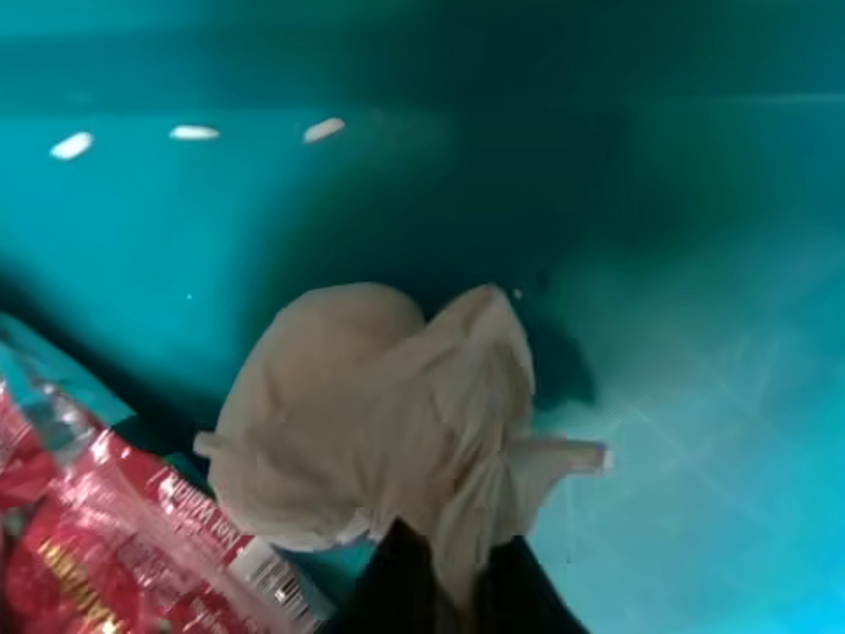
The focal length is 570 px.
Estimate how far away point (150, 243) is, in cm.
9.8
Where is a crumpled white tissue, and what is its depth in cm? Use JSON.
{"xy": [368, 414], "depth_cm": 8.5}
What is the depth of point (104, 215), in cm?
9.7
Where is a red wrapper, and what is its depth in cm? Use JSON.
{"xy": [14, 476], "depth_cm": 10.3}
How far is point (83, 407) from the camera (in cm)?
9.8
